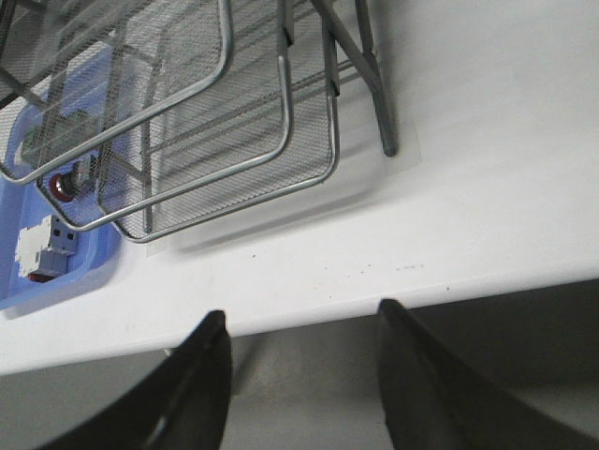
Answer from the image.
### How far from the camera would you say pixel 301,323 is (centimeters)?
37.0 cm, roughly.

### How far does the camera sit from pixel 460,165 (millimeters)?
Close to 330 mm.

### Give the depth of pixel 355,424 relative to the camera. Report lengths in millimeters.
1113 mm.

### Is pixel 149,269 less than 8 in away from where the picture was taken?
no

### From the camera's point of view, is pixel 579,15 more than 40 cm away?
no

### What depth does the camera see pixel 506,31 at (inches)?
That's 13.5 in.

